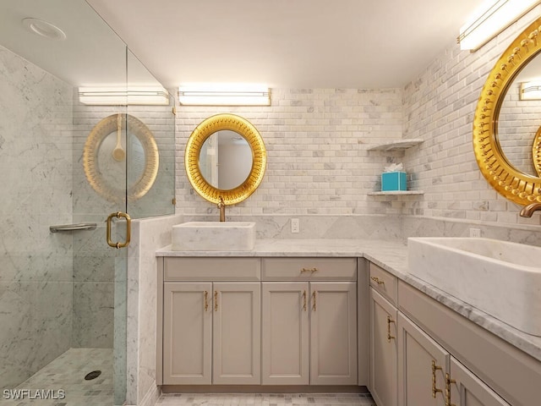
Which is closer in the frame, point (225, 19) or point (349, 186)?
point (225, 19)

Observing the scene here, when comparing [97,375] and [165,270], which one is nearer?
[97,375]

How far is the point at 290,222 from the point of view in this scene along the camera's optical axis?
2.68 metres

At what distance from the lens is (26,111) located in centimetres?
124

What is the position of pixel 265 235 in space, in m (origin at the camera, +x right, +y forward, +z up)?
(-0.04, 2.68, -0.29)

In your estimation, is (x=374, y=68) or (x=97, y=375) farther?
(x=374, y=68)

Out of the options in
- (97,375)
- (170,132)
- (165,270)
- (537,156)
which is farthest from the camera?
(170,132)

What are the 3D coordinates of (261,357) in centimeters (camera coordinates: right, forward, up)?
(-6, 201, -104)

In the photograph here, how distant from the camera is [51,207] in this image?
1.36 meters

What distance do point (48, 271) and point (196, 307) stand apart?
0.92 m

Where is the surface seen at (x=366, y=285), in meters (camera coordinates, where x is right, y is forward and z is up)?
(0.65, 2.00, -0.56)

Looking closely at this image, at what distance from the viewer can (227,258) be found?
2.02 m

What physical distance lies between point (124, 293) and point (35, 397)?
1.93ft

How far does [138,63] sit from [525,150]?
2362mm

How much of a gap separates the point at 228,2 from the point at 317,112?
132cm

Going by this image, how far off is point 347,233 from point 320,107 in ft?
3.84

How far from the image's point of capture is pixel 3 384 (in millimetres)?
1233

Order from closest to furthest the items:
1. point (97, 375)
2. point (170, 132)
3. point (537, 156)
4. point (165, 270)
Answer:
point (537, 156)
point (97, 375)
point (165, 270)
point (170, 132)

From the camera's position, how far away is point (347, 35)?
6.17 feet

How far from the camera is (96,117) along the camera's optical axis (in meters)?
1.59

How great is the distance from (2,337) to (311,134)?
240cm

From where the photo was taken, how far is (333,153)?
2703mm

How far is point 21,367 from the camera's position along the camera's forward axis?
4.21 ft
